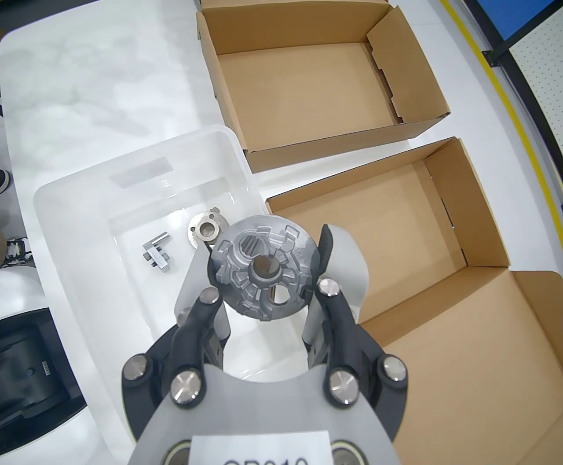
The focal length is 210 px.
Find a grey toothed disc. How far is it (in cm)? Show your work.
Pixel: (264, 273)
Endpoints: (256, 216), (278, 318)
Span in pixels = sqrt((278 - 256)^2 + (318 - 216)^2) = 104 px
Actual span ≈ 5.3 cm
Depth = focal length * actual span / span in pixels = 210 * 5.3 / 104 = 10.7 cm
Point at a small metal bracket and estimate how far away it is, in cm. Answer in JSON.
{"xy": [157, 256], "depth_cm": 26.8}
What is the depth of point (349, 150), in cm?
33.3
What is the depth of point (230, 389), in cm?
5.8
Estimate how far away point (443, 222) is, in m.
0.35
